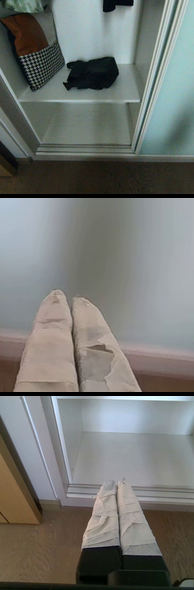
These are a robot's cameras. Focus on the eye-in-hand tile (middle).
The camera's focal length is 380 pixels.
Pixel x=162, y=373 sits 37.3 inches from the camera.
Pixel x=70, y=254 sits 26.6 inches from the camera.
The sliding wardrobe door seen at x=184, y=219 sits 25.0 inches from the camera.
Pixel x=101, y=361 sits 3.9 inches from the camera.
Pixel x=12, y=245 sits 25.8 inches from the camera.
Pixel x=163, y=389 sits 36.3 inches from the camera.
